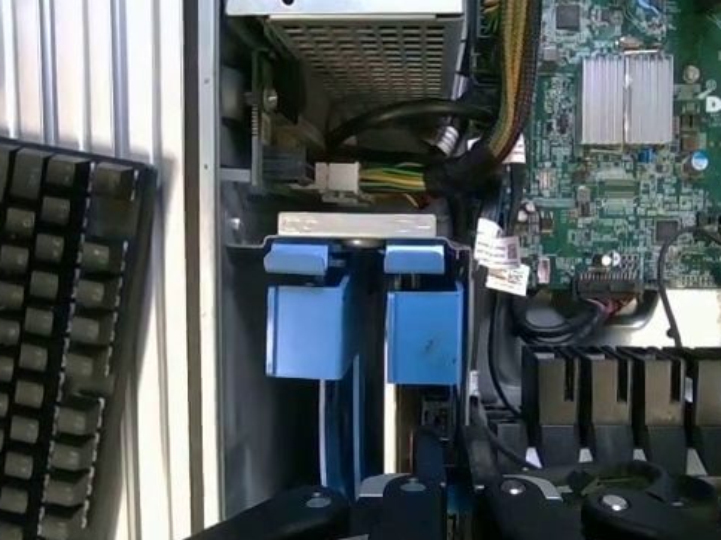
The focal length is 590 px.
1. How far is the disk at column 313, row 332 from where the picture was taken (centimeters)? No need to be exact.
17
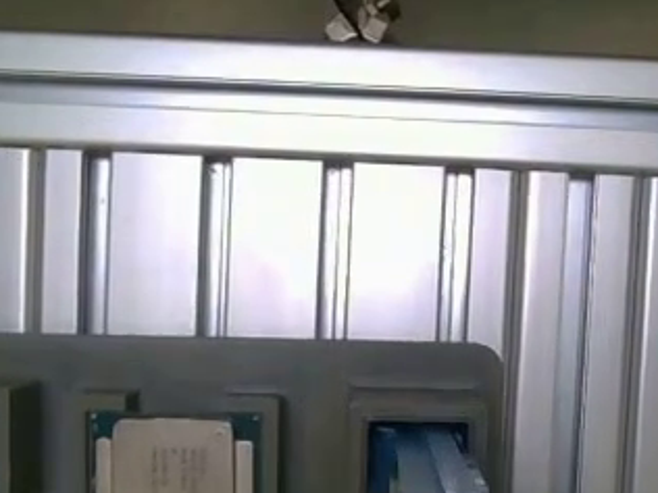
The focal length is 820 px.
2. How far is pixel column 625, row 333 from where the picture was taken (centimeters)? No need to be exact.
26
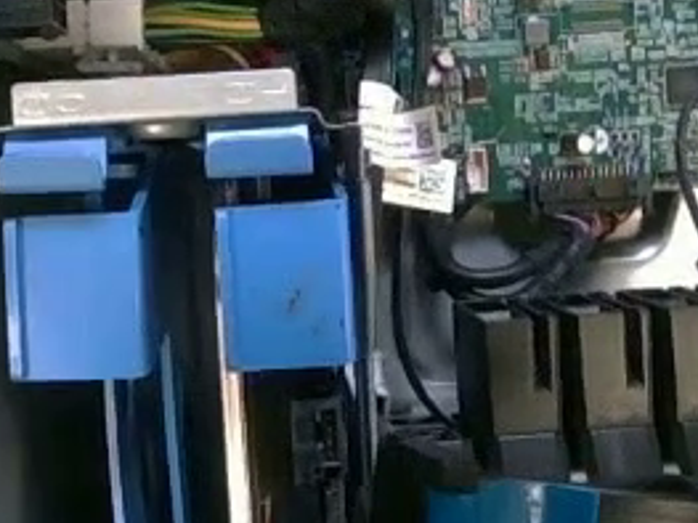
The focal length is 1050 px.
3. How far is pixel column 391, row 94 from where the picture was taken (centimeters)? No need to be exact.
25
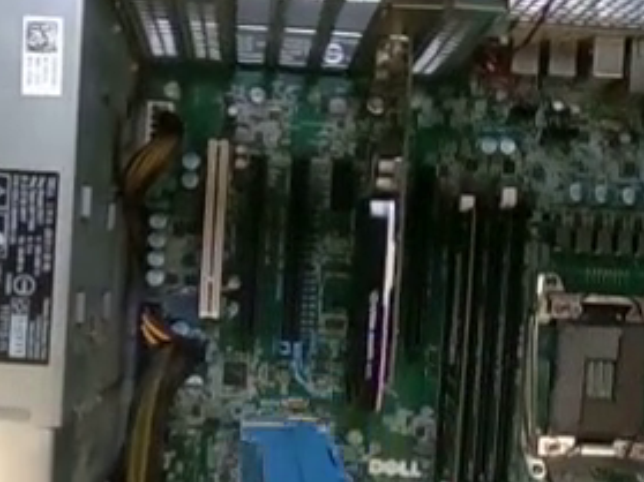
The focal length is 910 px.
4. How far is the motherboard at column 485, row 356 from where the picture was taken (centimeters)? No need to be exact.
45
